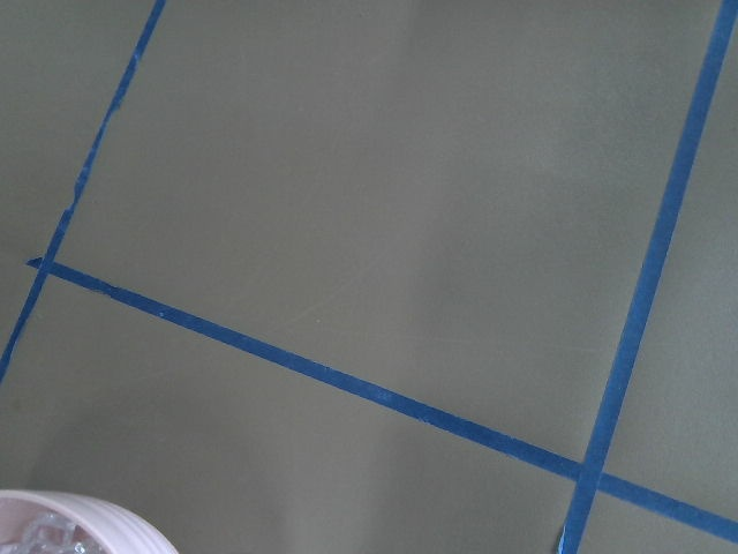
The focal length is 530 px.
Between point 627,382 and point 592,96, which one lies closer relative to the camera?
point 627,382

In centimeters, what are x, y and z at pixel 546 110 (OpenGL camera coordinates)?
(10.9, 10.3, -33.1)

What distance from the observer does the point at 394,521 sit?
30.6 centimetres

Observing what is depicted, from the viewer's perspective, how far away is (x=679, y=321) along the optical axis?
0.290 meters

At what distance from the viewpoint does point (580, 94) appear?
32.8 cm

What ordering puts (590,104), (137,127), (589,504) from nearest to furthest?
(589,504) → (590,104) → (137,127)

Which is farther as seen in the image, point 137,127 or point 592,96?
point 137,127

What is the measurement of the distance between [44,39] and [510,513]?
51.1cm

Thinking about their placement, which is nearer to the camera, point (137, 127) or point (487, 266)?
point (487, 266)

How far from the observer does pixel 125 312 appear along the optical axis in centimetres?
37.9

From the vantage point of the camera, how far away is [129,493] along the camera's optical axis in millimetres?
350

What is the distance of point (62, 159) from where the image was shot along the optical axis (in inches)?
16.56

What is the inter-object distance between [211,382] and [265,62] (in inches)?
9.10

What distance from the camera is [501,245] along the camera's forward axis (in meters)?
0.322

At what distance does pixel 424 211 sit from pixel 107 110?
27.0 cm

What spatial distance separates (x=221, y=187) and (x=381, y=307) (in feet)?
0.481

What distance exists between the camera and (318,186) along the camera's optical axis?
360 millimetres

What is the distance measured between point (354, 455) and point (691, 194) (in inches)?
9.67

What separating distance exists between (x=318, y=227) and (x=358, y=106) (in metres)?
0.088

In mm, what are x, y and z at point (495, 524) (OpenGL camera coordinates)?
(69, -137, -293)

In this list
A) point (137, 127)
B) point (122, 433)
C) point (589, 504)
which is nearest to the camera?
point (589, 504)

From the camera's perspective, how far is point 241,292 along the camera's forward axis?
35.9 cm

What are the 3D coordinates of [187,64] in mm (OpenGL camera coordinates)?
(-140, 162, -408)
